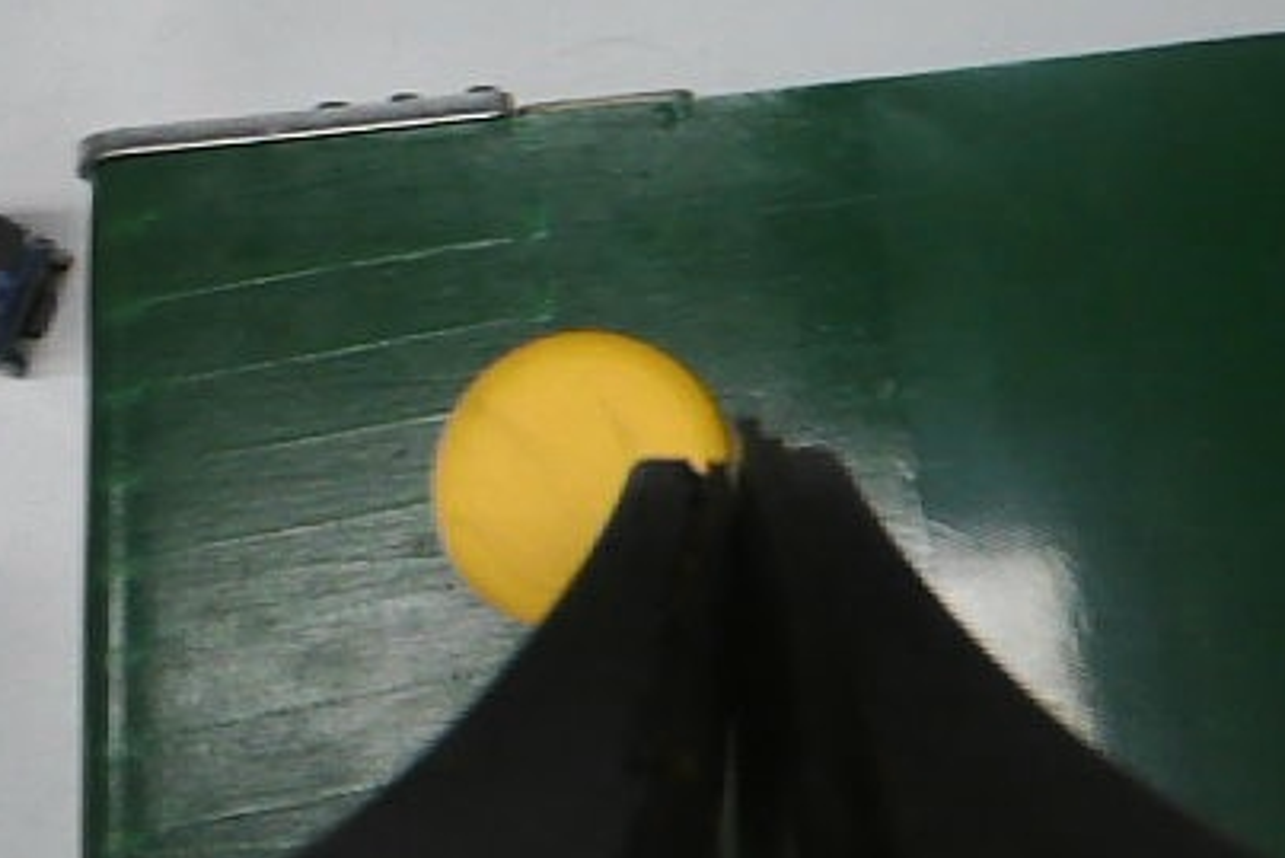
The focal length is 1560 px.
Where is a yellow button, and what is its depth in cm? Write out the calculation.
Position in the image: (543, 438)
Edge pixels: (450, 550), (672, 358)
Apparent size = √((672 - 450)² + (550 - 358)²) = 294 px
True size ≈ 3.6 cm
Distance = focal length · true size / apparent size = 1560 · 3.6 / 294 = 19.1 cm
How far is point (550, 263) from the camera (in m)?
0.283
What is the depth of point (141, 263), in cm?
28.2
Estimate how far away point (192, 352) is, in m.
0.278
